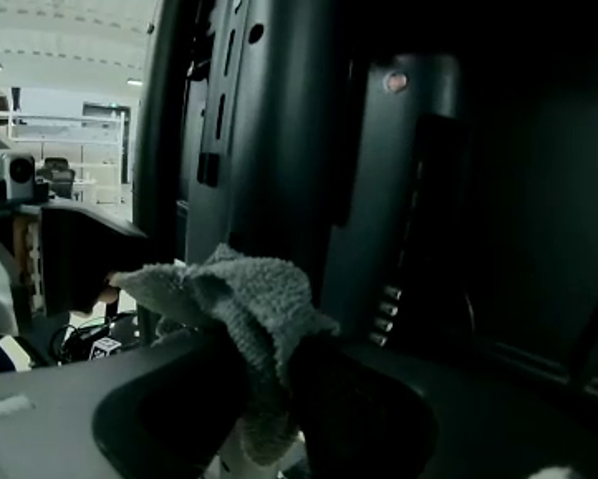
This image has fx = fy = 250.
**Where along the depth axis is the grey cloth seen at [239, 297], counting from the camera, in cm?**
8.8

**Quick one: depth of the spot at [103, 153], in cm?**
348.8

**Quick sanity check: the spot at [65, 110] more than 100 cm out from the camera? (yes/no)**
Yes

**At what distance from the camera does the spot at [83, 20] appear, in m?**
1.631

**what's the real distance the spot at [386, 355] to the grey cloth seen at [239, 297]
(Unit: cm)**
5.2

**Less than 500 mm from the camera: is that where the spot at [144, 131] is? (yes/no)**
Yes

